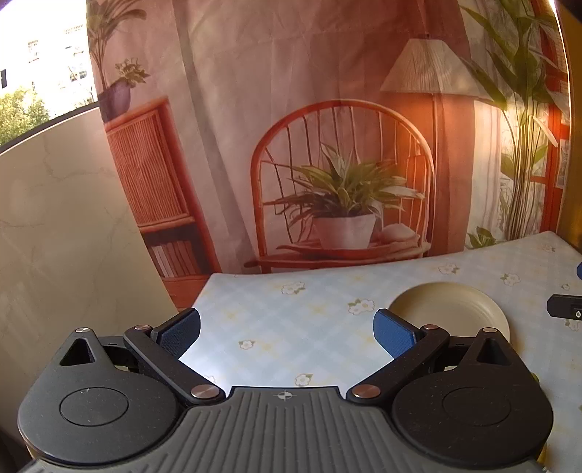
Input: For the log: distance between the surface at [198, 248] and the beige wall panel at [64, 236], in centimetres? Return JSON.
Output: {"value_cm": 45}
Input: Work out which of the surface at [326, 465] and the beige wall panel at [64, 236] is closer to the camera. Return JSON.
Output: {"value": "surface at [326, 465]"}
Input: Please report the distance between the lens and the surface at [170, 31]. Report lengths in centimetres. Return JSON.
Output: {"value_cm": 37}
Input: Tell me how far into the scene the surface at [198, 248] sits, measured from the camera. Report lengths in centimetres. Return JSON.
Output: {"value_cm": 62}
